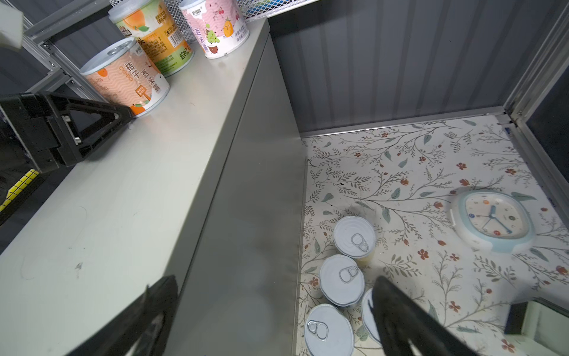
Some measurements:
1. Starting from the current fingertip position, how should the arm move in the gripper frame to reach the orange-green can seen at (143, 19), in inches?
left by 7 inches, up by 6 inches, forward by 10 inches
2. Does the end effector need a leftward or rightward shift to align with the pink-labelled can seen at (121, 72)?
left
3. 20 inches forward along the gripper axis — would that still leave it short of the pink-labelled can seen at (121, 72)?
no
